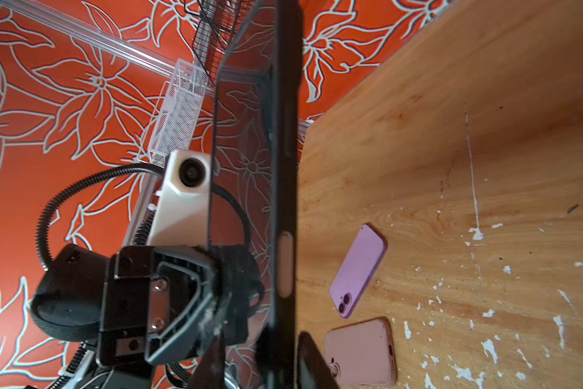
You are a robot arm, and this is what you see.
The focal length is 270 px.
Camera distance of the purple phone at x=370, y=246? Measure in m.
0.447 meters.
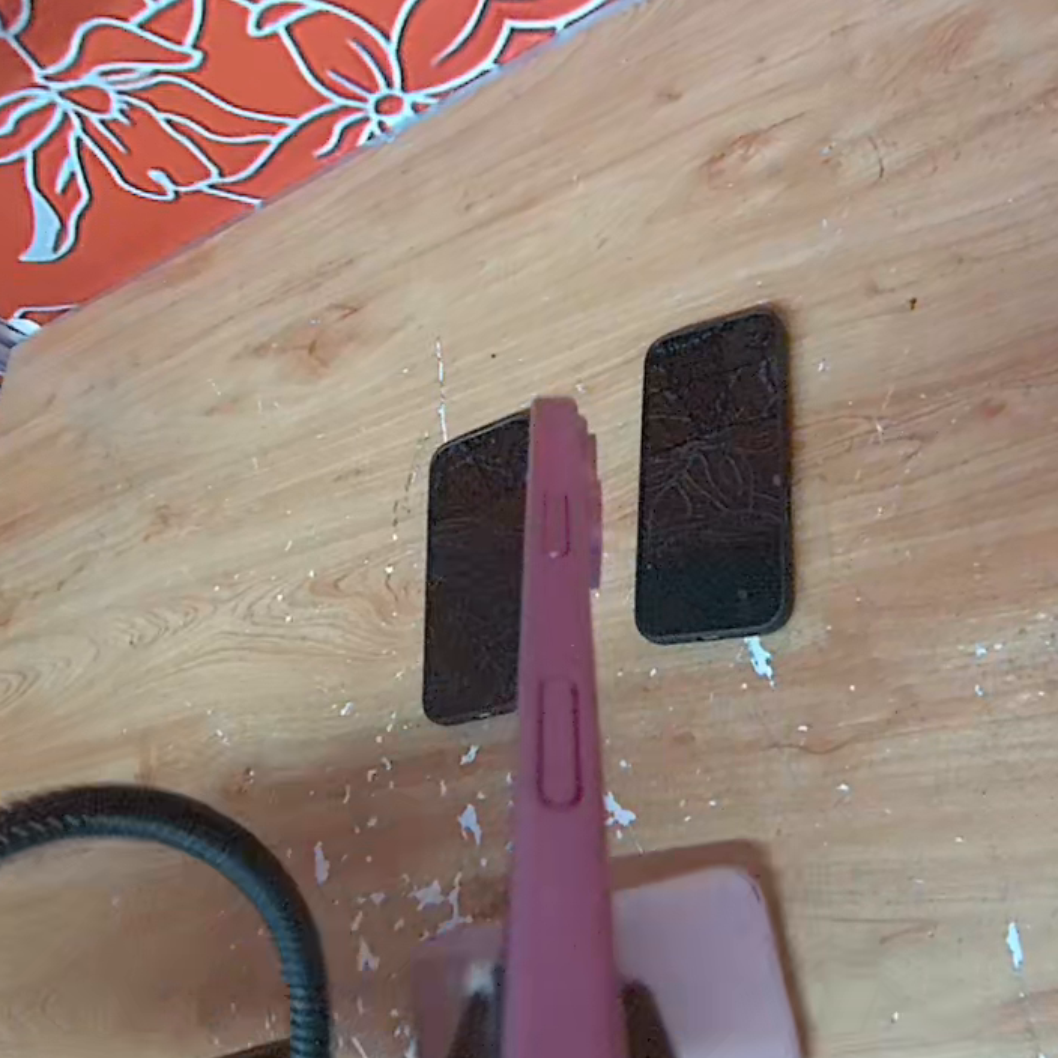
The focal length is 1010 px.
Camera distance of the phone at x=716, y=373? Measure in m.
0.489 meters.
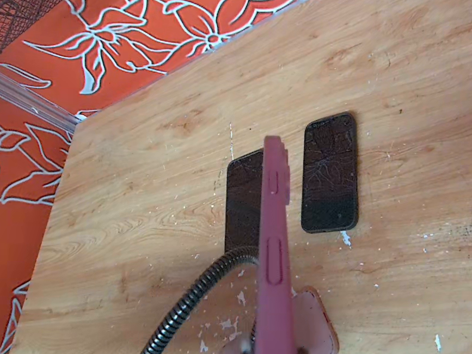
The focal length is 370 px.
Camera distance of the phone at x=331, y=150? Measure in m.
0.484 meters.
